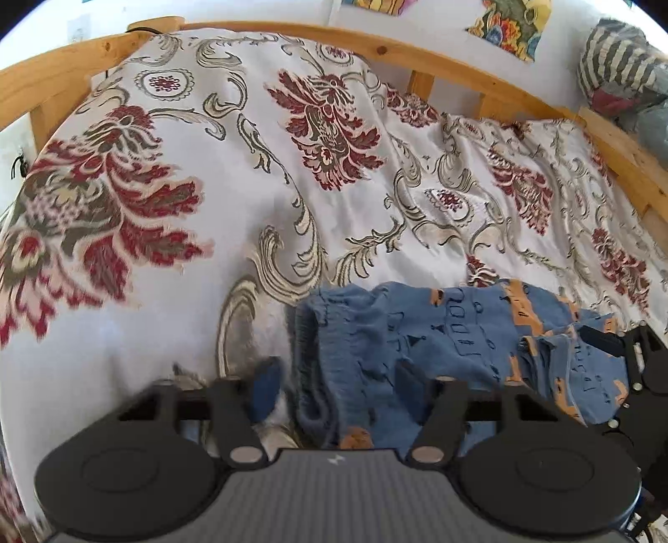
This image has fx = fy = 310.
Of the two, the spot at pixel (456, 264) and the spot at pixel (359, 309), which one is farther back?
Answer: Farther: the spot at pixel (456, 264)
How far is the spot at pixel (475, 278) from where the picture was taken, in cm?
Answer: Maybe 32.7 cm.
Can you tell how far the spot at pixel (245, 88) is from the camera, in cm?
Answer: The spot at pixel (245, 88) sits about 25.4 cm away.
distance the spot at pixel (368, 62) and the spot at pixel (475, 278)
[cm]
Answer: Close to 45.0 cm.
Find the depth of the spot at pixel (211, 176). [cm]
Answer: Looks like 17.6 cm.
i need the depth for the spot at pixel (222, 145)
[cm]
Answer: 20.5 cm, roughly.
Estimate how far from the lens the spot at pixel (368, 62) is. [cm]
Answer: 46.9 cm, roughly.
